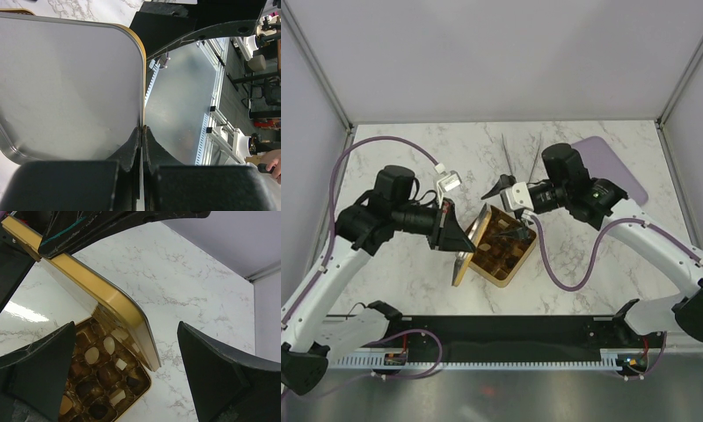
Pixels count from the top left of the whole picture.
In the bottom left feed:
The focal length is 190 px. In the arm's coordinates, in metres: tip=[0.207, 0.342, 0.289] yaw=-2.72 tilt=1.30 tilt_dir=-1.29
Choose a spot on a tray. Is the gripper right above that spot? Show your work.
Tray: at (142, 389)
Where the gripper would land: (125, 330)
Error right in the picture ≈ 0.146 m
Error up in the picture ≈ -0.049 m
Picture right, in the arm's axes = (cos(yaw), sin(yaw)) = (cos(-2.72), sin(-2.72)) = (-0.912, -0.409)
Picture up, in the arm's axes = (-sin(yaw), cos(yaw)) = (0.409, -0.912)
Move = error right × picture right + error up × picture up = 0.146 × (-0.912, -0.409) + (-0.049) × (0.409, -0.912) = (-0.153, -0.015) m
Target = tip + move = (0.207, 0.342) + (-0.153, -0.015) = (0.054, 0.327) m
Length of the move = √((-0.153)² + (-0.015)²) = 0.154 m
Lined up (within 0.02 m)? 0.154 ≥ 0.02, so no
